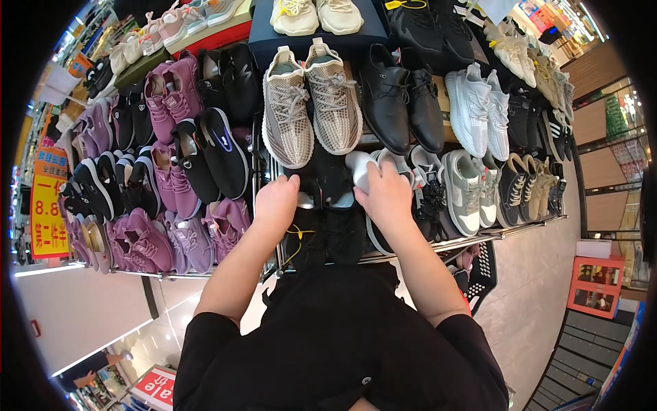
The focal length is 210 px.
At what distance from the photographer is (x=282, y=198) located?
0.376 metres

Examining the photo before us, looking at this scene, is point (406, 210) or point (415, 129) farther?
point (415, 129)

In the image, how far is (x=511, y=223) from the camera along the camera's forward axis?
56.3cm

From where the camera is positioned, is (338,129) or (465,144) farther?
(465,144)

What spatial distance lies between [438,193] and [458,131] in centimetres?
18.6

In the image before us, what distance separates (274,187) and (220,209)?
0.706 feet

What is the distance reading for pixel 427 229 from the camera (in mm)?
516

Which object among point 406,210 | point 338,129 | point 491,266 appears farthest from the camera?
point 491,266

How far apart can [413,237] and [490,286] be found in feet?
3.384

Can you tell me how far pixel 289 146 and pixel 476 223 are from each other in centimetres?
56.9

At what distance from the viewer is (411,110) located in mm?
427

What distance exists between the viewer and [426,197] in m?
0.479

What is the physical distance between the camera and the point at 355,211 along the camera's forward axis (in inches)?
19.44

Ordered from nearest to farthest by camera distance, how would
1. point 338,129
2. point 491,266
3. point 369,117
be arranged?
point 338,129 < point 369,117 < point 491,266

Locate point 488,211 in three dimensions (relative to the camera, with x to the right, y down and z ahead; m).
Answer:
(0.490, -0.010, 0.538)

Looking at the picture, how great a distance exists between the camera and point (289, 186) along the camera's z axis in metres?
0.388

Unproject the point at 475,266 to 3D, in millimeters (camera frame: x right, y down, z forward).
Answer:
(888, 329, 1077)

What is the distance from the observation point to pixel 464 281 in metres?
0.879

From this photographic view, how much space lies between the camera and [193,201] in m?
0.510

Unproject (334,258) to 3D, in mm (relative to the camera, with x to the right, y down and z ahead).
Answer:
(0, 108, 514)

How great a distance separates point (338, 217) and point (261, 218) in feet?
0.588

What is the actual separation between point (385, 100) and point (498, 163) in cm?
46.7
